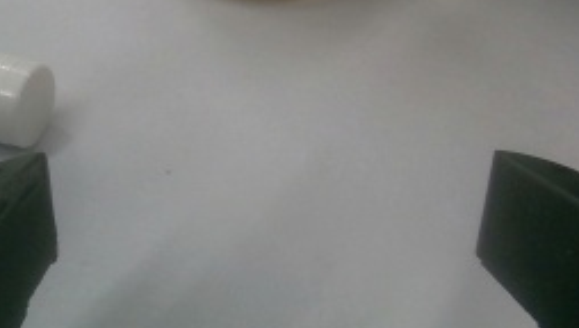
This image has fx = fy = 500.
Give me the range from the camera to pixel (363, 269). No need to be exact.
Roughly 6 in from the viewpoint.

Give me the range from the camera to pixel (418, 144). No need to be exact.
Roughly 7 in from the viewpoint.

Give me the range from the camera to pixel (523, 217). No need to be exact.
Roughly 4 in from the viewpoint.

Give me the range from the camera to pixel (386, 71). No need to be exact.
Roughly 8 in from the viewpoint.

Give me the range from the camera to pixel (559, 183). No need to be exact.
Roughly 3 in from the viewpoint.

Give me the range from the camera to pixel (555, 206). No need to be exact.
Roughly 3 in from the viewpoint.

